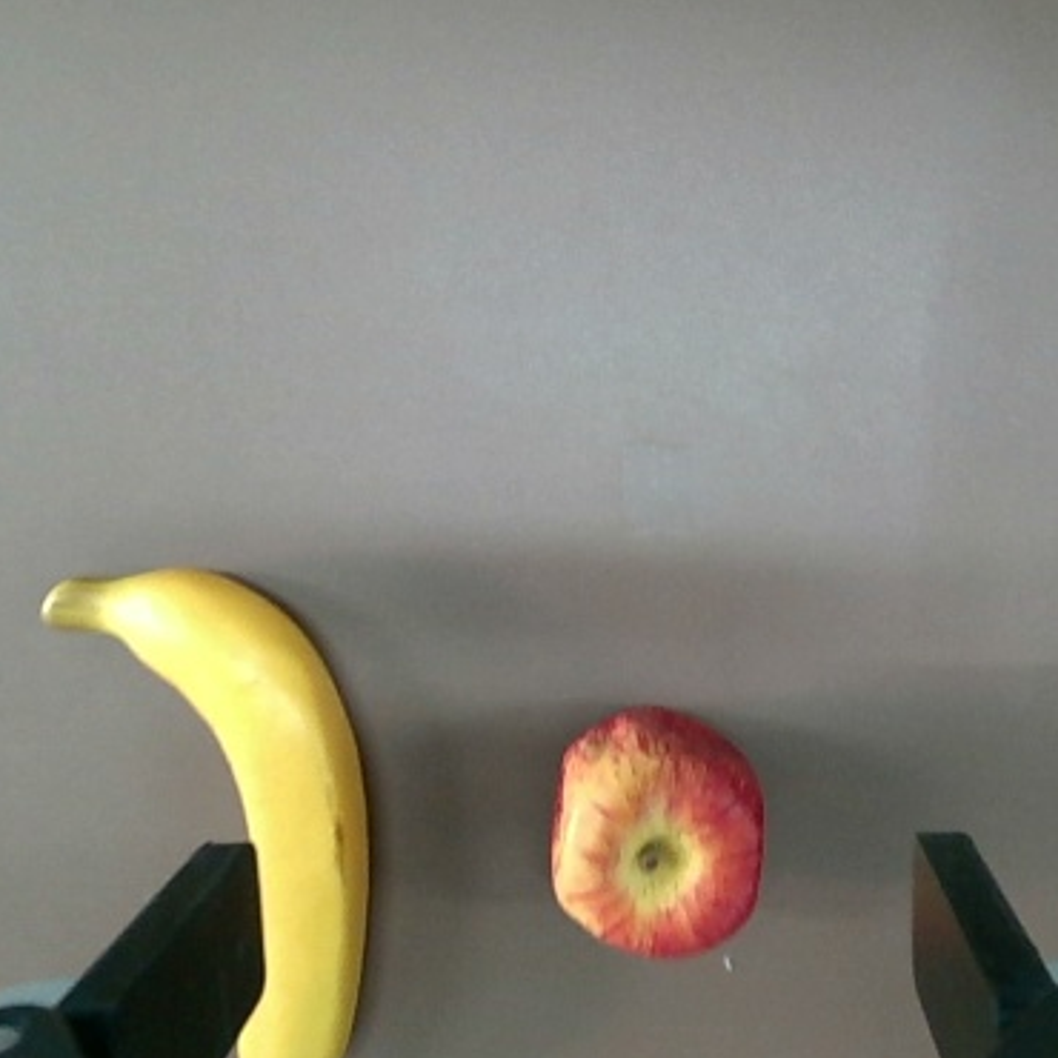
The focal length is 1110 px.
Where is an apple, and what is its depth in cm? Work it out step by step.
Position in the image: (659, 816)
Edges: (553, 832), (762, 832)
Size in the image = 762 − 553 = 209 px
True size ≈ 6.3 cm
Depth = focal length × true size / size in the image = 1110 × 6.3 / 209 = 33.5 cm
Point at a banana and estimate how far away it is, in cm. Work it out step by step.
Position in the image: (201, 630)
Edges: (155, 571), (351, 1035)
Size in the image = √((351 − 155)² + (1035 − 571)²) = 504 px
True size ≈ 16.7 cm
Depth = focal length × true size / size in the image = 1110 × 16.7 / 504 = 36.8 cm
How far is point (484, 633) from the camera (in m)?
0.383
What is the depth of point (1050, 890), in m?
0.388
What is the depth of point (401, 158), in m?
0.378
